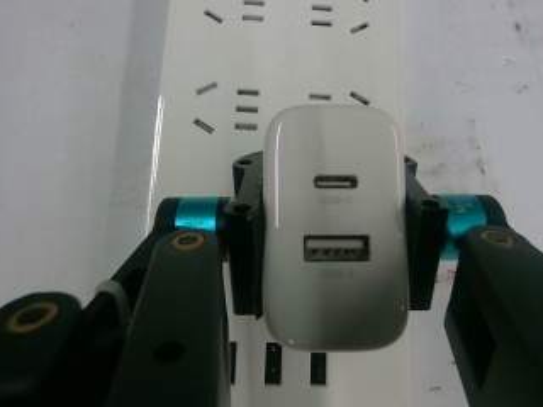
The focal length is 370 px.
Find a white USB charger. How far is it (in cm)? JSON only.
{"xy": [335, 229], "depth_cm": 8.6}
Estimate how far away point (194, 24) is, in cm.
13.1
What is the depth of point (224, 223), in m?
0.083
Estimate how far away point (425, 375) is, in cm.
14.4
